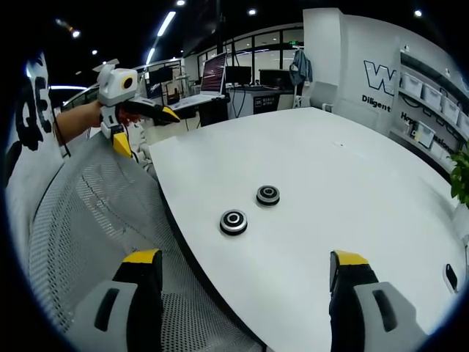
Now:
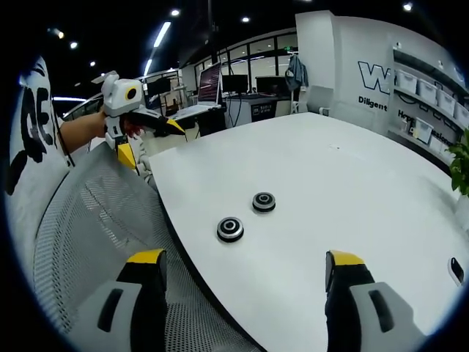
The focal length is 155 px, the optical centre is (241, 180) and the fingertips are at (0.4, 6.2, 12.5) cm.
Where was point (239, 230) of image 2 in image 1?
[243, 224]
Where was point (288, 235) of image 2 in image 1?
[292, 231]
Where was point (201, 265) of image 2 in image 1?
[202, 258]
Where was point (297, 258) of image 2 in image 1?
[300, 255]
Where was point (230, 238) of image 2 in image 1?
[234, 231]
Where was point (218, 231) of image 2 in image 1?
[221, 223]
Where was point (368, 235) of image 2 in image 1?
[371, 235]
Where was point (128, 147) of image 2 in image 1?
[124, 136]
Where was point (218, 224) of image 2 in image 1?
[220, 217]
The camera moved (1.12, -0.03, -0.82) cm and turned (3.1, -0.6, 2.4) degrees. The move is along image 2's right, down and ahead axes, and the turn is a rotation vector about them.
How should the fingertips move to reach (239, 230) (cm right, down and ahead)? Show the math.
Match in image 1: (243, 224)
Lens distortion: small
With the camera's turn undone = (243, 224) rotated by (-3.1, 0.6, -2.4) degrees = (247, 233)
Parallax in x = 247 − 239 = 8 px, too small to triangulate
Depth ≈ 23.3 cm
Right of the camera ≈ -0.3 cm
Down from the camera ≈ 7.9 cm
From the fingertips = (right, down, depth) − fingertips = (-0.3, 7.9, 23.3) − (0.4, 6.2, 12.5) = (-0.7, 1.7, 10.8) cm
Would closing now pinch that exact spot? no
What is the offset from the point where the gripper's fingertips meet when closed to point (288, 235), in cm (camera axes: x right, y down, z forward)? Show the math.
Match in image 1: (292, 231)
Lens distortion: small
With the camera's turn undone = (292, 231) rotated by (-3.1, 0.6, -2.4) degrees = (297, 238)
Parallax in x = 297 − 288 = 9 px, too small to triangulate
Depth ≈ 23.4 cm
Right of the camera ≈ 7.7 cm
Down from the camera ≈ 9.1 cm
From the fingertips = (right, down, depth) − fingertips = (7.7, 9.1, 23.4) − (0.4, 6.2, 12.5) = (7.3, 2.9, 10.9) cm
Would closing now pinch that exact spot? no
